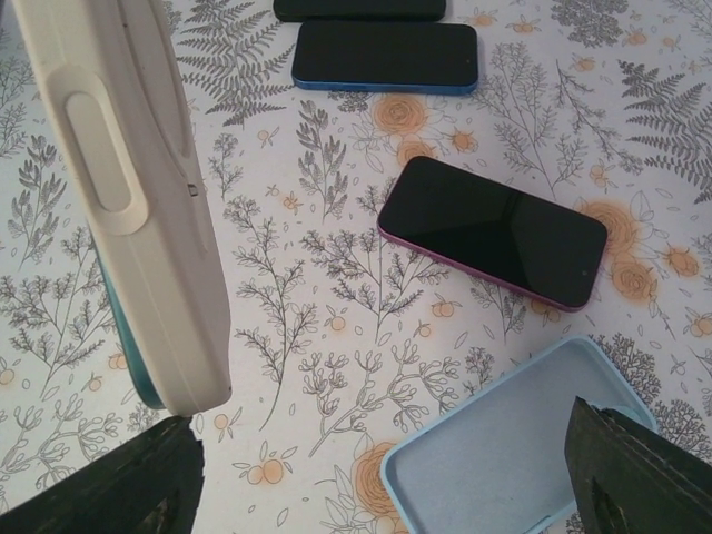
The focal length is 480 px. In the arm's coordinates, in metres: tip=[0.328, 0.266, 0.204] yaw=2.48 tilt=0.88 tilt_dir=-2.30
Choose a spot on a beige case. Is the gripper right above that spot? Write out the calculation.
Beige case: at (99, 49)
Going straight down, the gripper lands at: (372, 474)
Gap right in the picture ≈ -0.050 m
Gap up in the picture ≈ 0.053 m
Picture right, in the arm's axes = (cos(yaw), sin(yaw)) = (cos(2.48), sin(2.48)) = (-0.789, 0.614)
Picture up, in the arm's axes = (-sin(yaw), cos(yaw)) = (-0.614, -0.789)
Move = gap right · picture right + gap up · picture up = -0.050 · (-0.789, 0.614) + 0.053 · (-0.614, -0.789) = (0.007, -0.073) m
Target = tip + move = (0.328, 0.266) + (0.007, -0.073) = (0.335, 0.193) m
Length of the move = √(0.007² + (-0.073)²) = 0.073 m
Lined up (within 0.02 m)? 0.073 ≥ 0.02, so no
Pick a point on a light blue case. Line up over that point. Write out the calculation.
Light blue case: at (475, 475)
Going straight down, the gripper lands at: (372, 474)
Gap right in the picture ≈ 0.058 m
Gap up in the picture ≈ -0.001 m
Picture right, in the arm's axes = (cos(yaw), sin(yaw)) = (cos(2.48), sin(2.48)) = (-0.789, 0.614)
Picture up, in the arm's axes = (-sin(yaw), cos(yaw)) = (-0.614, -0.789)
Move = gap right · picture right + gap up · picture up = 0.058 · (-0.789, 0.614) + (-0.001) · (-0.614, -0.789) = (-0.045, 0.036) m
Target = tip + move = (0.328, 0.266) + (-0.045, 0.036) = (0.283, 0.302) m
Length of the move = √((-0.045)² + 0.036²) = 0.058 m
Lined up before moving (within 0.02 m)? 0.058 ≥ 0.02, so no
